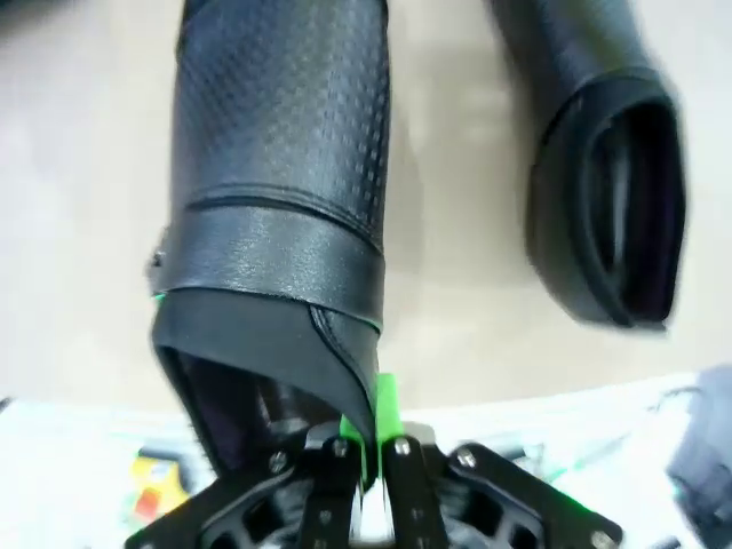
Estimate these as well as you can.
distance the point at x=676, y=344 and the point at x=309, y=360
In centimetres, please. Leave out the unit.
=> 32.7
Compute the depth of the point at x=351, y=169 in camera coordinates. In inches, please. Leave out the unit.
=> 4.0
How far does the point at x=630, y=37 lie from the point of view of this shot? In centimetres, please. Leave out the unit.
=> 12.3
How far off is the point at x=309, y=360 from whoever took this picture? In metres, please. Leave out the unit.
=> 0.093
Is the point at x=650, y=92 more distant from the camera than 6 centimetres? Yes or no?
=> Yes
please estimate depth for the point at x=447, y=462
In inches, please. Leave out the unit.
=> 3.9
